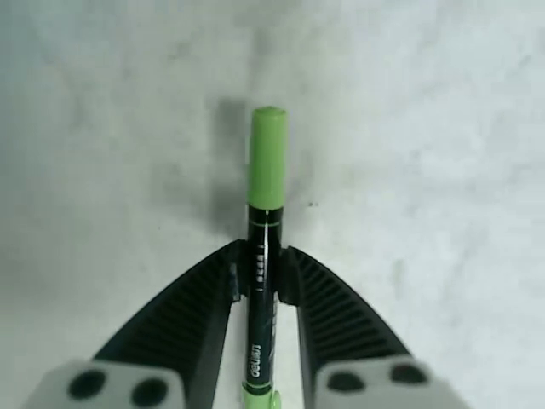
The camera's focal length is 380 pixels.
is pixel (x=486, y=280) more distant from the lens than pixel (x=180, y=16)
(A) Yes (B) No
A
How far is pixel (x=222, y=94) from me, looking through this camera?
(A) 6.0 centimeters (B) 23.7 centimeters (C) 47.2 centimeters (D) 11.9 centimeters
D
What is the Euclidean distance between pixel (x=351, y=300) and pixel (x=121, y=101)?
(A) 9.1 centimeters (B) 19.1 centimeters (C) 84.6 centimeters (D) 40.2 centimeters
A
Please report the distance between the lens and pixel (x=121, y=101).
(A) 5.5 centimeters (B) 2.6 centimeters (C) 11.9 centimeters
C
closest to cam between pixel (x=123, y=270) and pixel (x=351, y=300)?
(A) pixel (x=123, y=270) (B) pixel (x=351, y=300)
B
Measure how far pixel (x=123, y=270) and pixel (x=14, y=200) are from each other.
(A) 1.5 centimeters (B) 4.4 centimeters (C) 2.6 centimeters
B
Please give distance of pixel (x=180, y=16) from pixel (x=222, y=94).
(A) 12.8 centimeters (B) 4.2 centimeters (C) 2.4 centimeters (D) 7.3 centimeters
C
Give the depth of pixel (x=14, y=200) relative to the camera.
(A) 33.9 centimeters (B) 53.7 centimeters (C) 21.4 centimeters (D) 13.6 centimeters
D
